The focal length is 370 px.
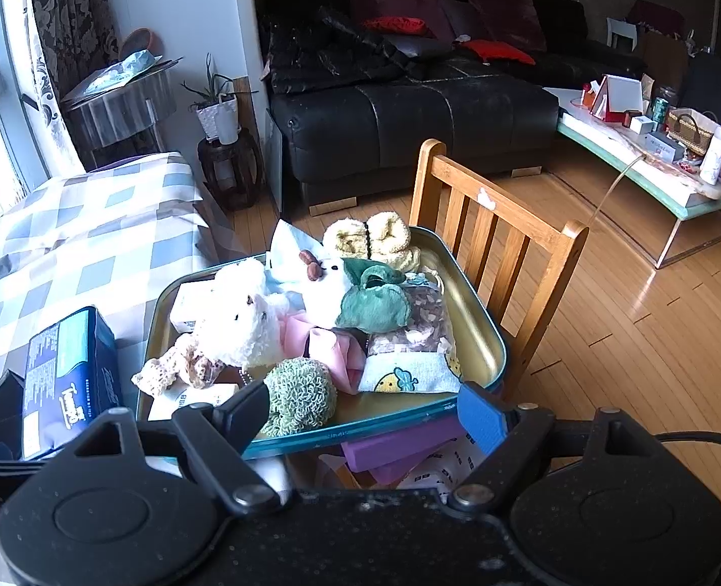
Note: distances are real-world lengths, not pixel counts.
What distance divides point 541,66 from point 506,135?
3.107 ft

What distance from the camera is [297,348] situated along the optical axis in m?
0.283

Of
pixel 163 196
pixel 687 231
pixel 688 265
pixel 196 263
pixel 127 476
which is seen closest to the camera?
pixel 127 476

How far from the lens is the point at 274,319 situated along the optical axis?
0.273m

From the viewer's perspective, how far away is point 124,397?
288 mm

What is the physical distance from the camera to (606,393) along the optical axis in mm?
653

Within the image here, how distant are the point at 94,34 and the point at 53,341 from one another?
1.131 m

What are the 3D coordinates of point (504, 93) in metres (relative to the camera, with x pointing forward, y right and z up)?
(1.054, 0.472, 0.658)

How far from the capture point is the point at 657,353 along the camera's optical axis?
0.704m

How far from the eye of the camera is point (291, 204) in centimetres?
114.4

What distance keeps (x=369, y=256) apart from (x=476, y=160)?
1002 mm

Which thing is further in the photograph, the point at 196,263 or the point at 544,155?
the point at 544,155

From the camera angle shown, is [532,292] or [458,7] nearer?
[532,292]

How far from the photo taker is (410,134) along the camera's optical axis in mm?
1011

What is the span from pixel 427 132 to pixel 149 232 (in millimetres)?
833

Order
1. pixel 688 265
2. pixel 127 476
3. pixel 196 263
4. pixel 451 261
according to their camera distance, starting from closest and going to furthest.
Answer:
pixel 127 476 → pixel 451 261 → pixel 196 263 → pixel 688 265

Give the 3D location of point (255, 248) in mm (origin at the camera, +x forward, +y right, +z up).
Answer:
(1055, -302, 128)

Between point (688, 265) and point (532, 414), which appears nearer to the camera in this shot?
point (532, 414)

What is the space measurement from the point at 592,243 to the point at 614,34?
3039 millimetres

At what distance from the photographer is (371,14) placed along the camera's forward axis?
165.9cm

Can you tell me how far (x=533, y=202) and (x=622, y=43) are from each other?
289.2 centimetres

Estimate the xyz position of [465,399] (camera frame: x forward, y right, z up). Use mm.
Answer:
(117, 35, -35)

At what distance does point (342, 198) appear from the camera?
1.130 metres
